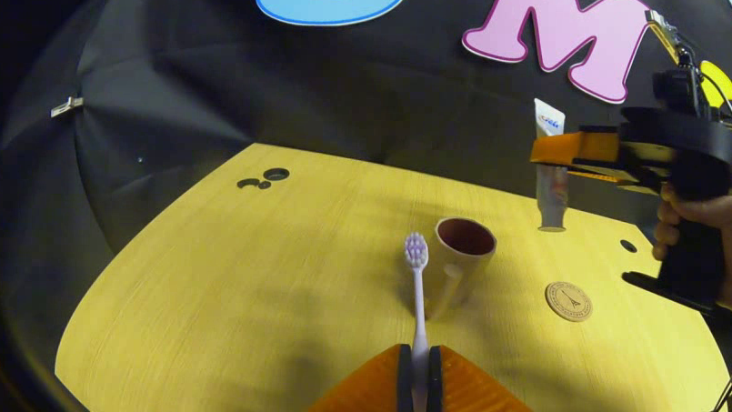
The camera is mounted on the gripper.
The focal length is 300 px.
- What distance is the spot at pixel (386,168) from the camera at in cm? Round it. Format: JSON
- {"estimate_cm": 68}
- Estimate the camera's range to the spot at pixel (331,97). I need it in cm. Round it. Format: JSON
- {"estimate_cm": 54}
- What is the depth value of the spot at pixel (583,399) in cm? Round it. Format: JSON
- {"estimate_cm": 20}
